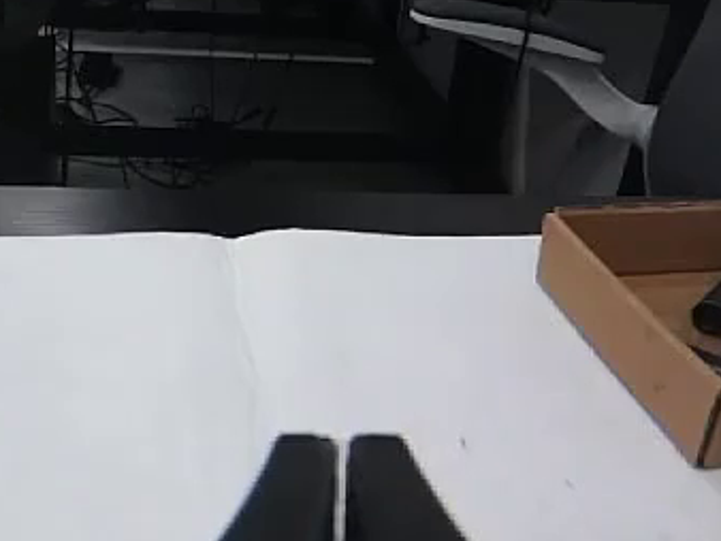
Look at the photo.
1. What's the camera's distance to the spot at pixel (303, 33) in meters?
Roughly 3.05 metres from the viewpoint.
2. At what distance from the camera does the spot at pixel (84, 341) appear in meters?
0.45 metres.
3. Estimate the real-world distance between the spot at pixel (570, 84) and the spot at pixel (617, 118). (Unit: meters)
Around 0.08 metres.
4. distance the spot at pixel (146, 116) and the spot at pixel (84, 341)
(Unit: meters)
Looks like 2.06 metres.
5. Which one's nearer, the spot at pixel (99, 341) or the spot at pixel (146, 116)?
Looks like the spot at pixel (99, 341).
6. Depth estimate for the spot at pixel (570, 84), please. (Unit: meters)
It's roughly 1.34 metres from the lens.
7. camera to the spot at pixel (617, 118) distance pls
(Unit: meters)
Looks like 1.35 metres.
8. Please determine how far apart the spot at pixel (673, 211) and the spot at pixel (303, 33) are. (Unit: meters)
Approximately 2.60 metres.
